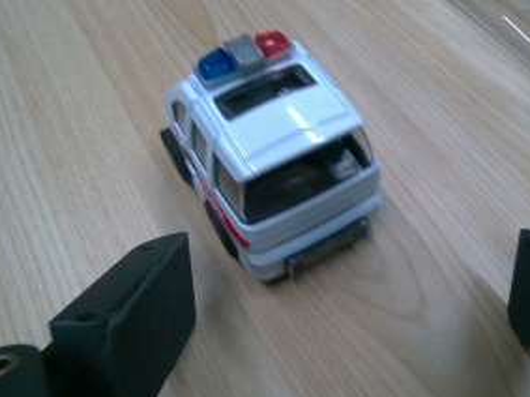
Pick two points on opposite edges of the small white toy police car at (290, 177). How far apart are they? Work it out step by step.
Real size ≈ 5.3 cm
Edge pixels: (213, 51), (334, 249)
Apparent size = sqrt((334 - 213)^2 + (249 - 51)^2) = 232 px
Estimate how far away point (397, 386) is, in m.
0.10
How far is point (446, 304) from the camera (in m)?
0.10
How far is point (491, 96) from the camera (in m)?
0.14
